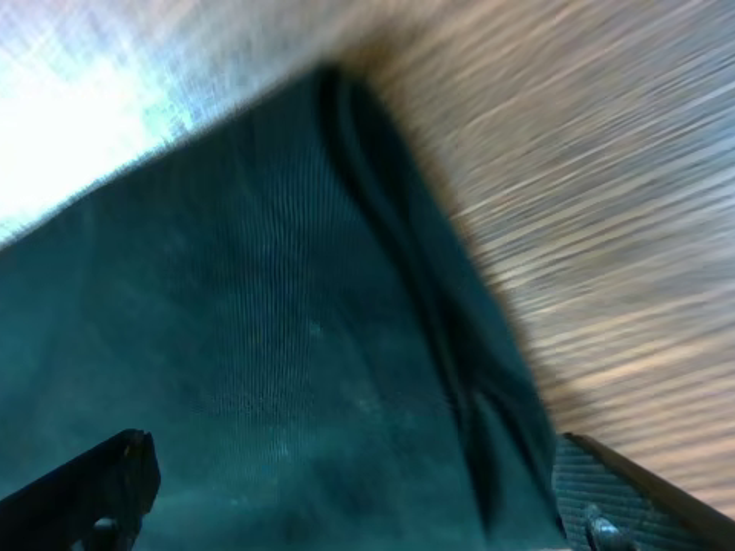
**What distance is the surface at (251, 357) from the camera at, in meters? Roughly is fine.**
The surface at (251, 357) sits about 0.14 m away.

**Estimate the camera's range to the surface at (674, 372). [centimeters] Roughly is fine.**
Close to 12 cm.

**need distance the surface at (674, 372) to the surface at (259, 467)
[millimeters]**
122 mm or so.

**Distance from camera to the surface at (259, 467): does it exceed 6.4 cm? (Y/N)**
Y

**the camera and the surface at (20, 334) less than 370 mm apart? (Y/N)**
Y

